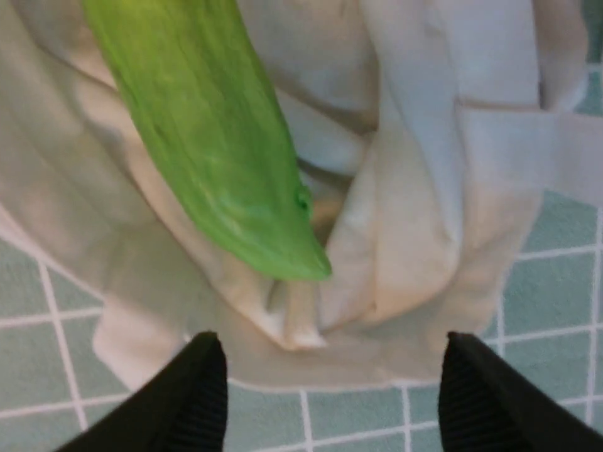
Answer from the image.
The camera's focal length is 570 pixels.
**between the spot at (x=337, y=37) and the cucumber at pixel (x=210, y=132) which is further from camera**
The spot at (x=337, y=37) is deeper.

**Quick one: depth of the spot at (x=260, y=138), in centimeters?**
It's roughly 16.9 centimeters from the lens.

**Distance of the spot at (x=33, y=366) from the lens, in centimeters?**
Estimated at 23.4 centimeters.

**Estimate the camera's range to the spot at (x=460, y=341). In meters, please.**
0.108 meters from the camera.

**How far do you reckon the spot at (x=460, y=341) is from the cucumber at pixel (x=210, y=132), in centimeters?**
About 9.4 centimeters, straight-line.

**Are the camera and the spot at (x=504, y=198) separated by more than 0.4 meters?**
no

